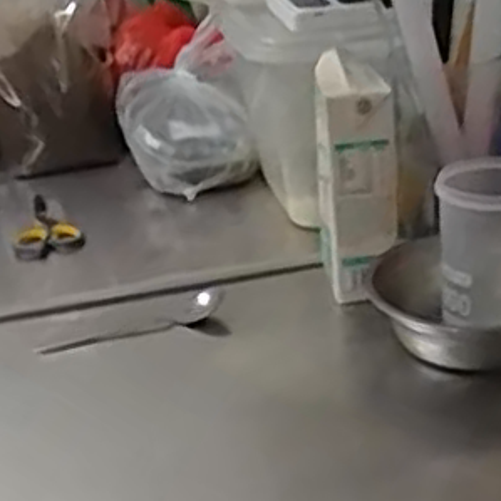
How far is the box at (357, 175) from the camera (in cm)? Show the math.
Edge pixels: (346, 53), (352, 304)
Actual size across the view ≈ 22.5 cm
Size in pixels = √((352 − 346)² + (304 − 53)²) = 251 px
Focal length ≈ 980 px
Distance from the camera = focal length × actual size / size in pixels = 980 × 22.5 / 251 = 87.8 cm
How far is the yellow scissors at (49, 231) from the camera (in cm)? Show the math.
Edge pixels: (13, 243), (85, 242)
Actual size across the view ≈ 8.1 cm
Size in pixels = √((85 − 13)² + (243 − 242)²) = 72 px
Distance from the camera = focal length × actual size / size in pixels = 980 × 8.1 / 72 = 110.2 cm
